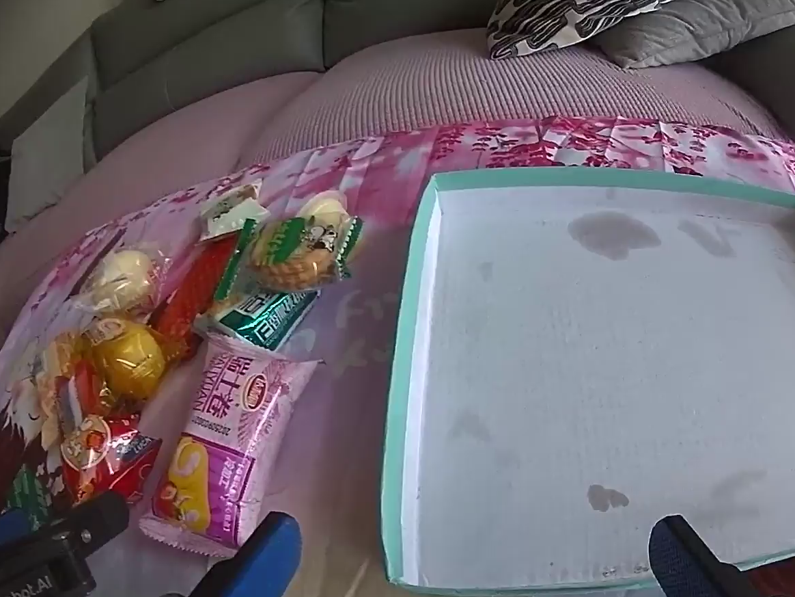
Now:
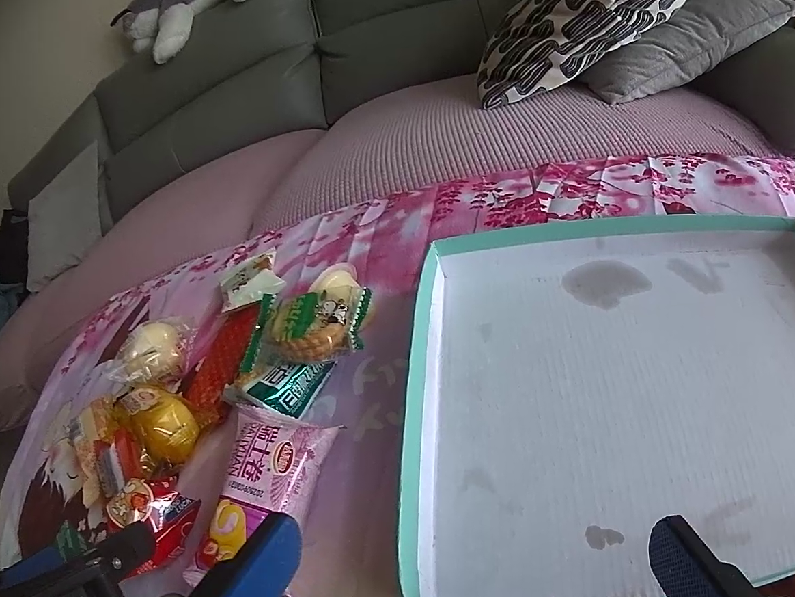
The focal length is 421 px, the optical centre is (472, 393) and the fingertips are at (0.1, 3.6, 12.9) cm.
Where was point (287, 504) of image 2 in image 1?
[256, 445]
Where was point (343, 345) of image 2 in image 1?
[329, 273]
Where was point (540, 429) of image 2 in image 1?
[541, 377]
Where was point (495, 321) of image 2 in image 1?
[496, 260]
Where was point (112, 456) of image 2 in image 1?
[71, 391]
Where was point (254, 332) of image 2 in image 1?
[232, 257]
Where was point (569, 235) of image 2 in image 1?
[580, 182]
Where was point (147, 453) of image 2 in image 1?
[108, 387]
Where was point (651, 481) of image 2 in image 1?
[660, 443]
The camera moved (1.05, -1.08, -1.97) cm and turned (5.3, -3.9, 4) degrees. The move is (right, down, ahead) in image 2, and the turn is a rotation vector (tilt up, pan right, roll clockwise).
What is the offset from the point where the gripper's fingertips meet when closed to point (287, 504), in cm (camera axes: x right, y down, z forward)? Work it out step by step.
Match in image 1: (256, 445)
Lens distortion: too large to triangulate
Depth: about 18.2 cm
Right of the camera: about -8.8 cm
Down from the camera: about 5.3 cm
Offset = (right, down, depth) - fingertips = (-8.8, 5.3, 18.2) - (0.1, 3.6, 12.9) = (-8.9, 1.7, 5.3) cm
Would the fingertips close on that exact spot? no
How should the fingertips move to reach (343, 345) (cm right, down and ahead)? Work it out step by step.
Match in image 1: (329, 273)
Lens distortion: too large to triangulate
Depth: about 23.2 cm
Right of the camera: about -7.3 cm
Down from the camera: about -2.8 cm
Offset = (right, down, depth) - fingertips = (-7.3, -2.8, 23.2) - (0.1, 3.6, 12.9) = (-7.4, -6.4, 10.3) cm
Would the fingertips close on that exact spot? no
